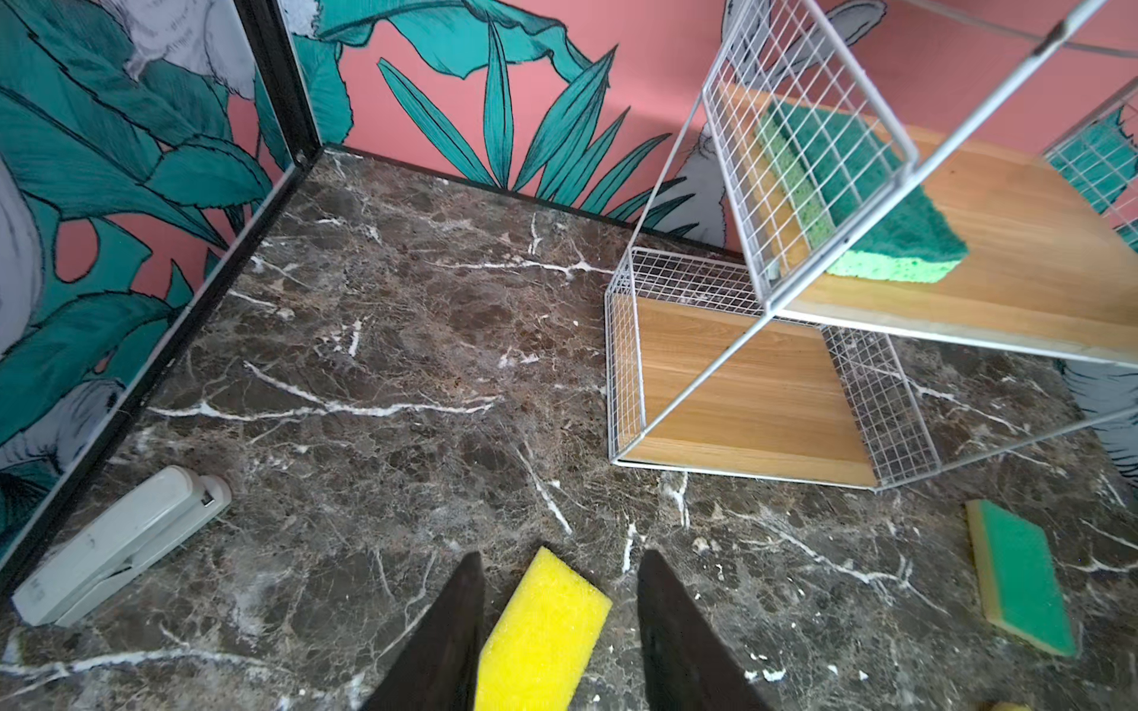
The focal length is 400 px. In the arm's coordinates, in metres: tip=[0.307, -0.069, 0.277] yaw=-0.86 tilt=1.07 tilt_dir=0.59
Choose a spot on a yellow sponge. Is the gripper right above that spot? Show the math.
Yellow sponge: at (541, 628)
Spot straight below the gripper: (477, 612)
Gap right in the picture ≈ 0.048 m
Gap up in the picture ≈ -0.011 m
Picture right, in the arm's axes = (cos(yaw), sin(yaw)) = (cos(-0.86), sin(-0.86)) = (0.652, -0.758)
Picture up, in the arm's axes = (-sin(yaw), cos(yaw)) = (0.758, 0.652)
Move = gap right × picture right + gap up × picture up = 0.048 × (0.652, -0.758) + (-0.011) × (0.758, 0.652) = (0.023, -0.044) m
Target = tip + move = (0.307, -0.069) + (0.023, -0.044) = (0.330, -0.113) m
Length of the move = √(0.023² + (-0.044)²) = 0.050 m
Lined up (within 0.02 m)? 0.050 ≥ 0.02, so no
